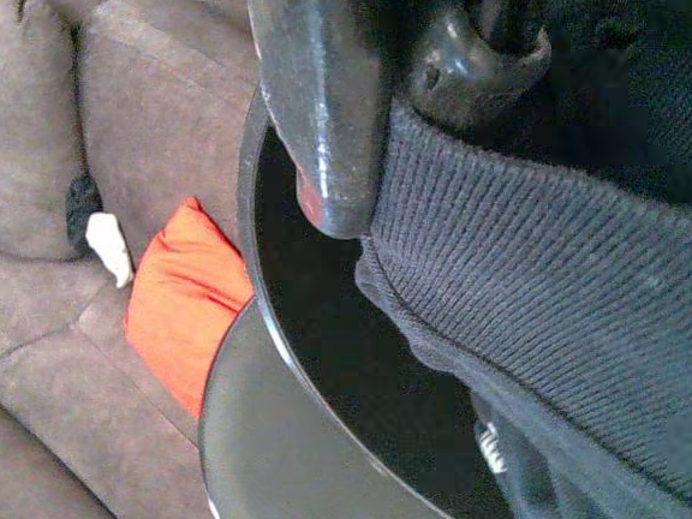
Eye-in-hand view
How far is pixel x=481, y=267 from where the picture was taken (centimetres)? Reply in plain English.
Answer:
Relative to the camera, pixel x=481, y=267 sits at a depth of 6.8 centimeters.
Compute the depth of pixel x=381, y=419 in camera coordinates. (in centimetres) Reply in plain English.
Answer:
The distance between the lens and pixel x=381, y=419 is 26.4 centimeters.
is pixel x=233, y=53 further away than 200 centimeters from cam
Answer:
no
